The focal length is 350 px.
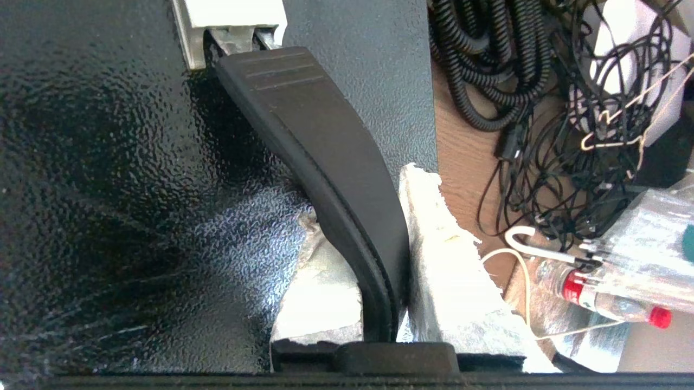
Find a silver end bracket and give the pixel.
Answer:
[232,17]

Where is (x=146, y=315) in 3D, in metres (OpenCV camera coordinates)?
(-0.109, 0.064, 0.188)

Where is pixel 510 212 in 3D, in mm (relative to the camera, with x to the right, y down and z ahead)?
(310, 29, 671)

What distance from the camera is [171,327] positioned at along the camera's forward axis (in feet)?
0.642

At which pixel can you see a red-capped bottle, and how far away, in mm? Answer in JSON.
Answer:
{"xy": [611, 306], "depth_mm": 620}

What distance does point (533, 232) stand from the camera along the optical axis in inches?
25.56

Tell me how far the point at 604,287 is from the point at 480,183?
25.1 centimetres

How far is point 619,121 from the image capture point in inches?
25.37

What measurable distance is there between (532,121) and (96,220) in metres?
0.670

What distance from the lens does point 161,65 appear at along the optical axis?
176 mm

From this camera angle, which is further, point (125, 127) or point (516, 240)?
point (516, 240)

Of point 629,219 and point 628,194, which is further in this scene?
point 628,194

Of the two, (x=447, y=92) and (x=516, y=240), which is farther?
(x=516, y=240)

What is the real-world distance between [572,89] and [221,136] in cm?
66.5

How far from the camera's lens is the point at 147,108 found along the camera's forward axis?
0.574 feet

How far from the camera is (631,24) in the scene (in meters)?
0.626

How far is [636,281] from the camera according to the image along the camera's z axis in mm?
520

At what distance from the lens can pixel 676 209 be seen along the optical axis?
52.8 centimetres

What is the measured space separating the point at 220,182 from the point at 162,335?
90 millimetres
